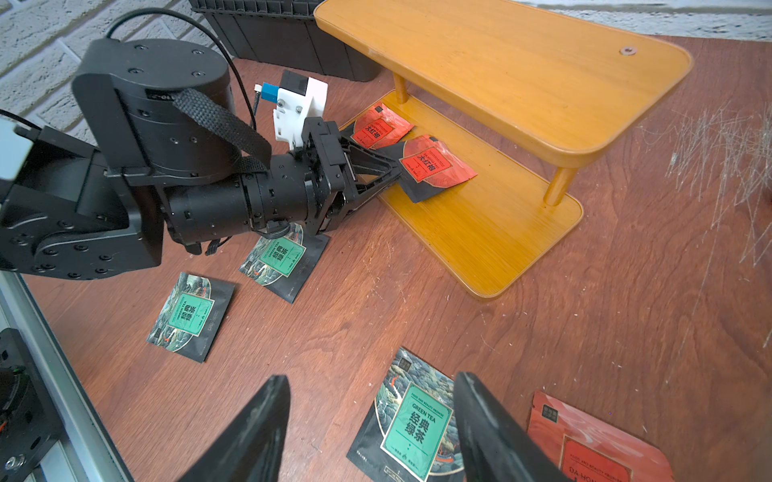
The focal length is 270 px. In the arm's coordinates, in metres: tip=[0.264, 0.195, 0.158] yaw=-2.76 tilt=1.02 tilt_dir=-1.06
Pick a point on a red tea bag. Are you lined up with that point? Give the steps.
Red tea bag: at (382, 127)
Going straight down, the gripper lands at: (411, 402)
Error right in the picture ≈ -0.021 m
Error up in the picture ≈ 0.303 m
Picture right, in the arm's axes = (cos(yaw), sin(yaw)) = (cos(-2.76), sin(-2.76)) = (-0.928, -0.372)
Picture up, in the arm's axes = (-sin(yaw), cos(yaw)) = (0.372, -0.928)
Move = error right × picture right + error up × picture up = -0.021 × (-0.928, -0.372) + 0.303 × (0.372, -0.928) = (0.132, -0.273) m
New position = tip + move = (0.264, 0.195) + (0.132, -0.273) = (0.396, -0.078) m
Distance to move = √(0.132² + (-0.273)²) = 0.303 m
Lined up (within 0.02 m)? 0.303 ≥ 0.02, so no
